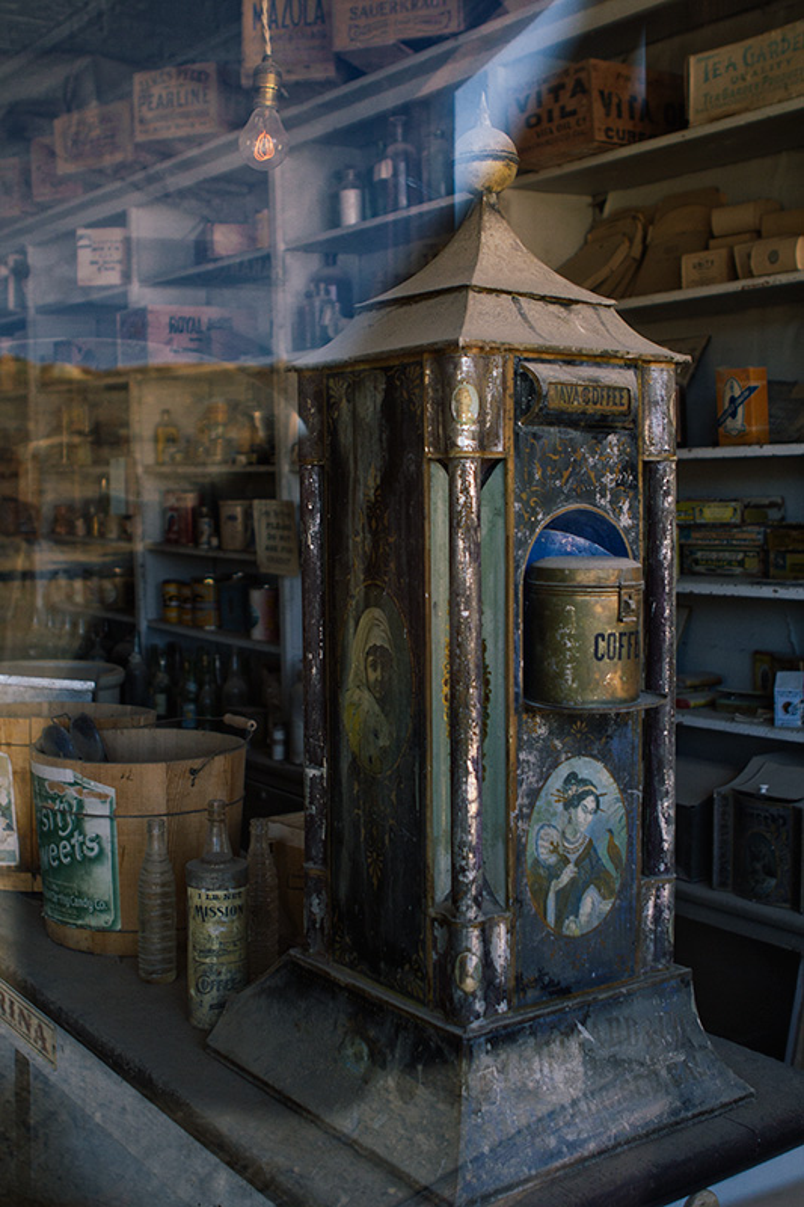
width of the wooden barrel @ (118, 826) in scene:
0.31 m.
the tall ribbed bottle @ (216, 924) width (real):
0.06 m.
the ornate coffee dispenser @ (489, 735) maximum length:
1.08 m.
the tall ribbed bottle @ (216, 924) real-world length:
0.25 m.
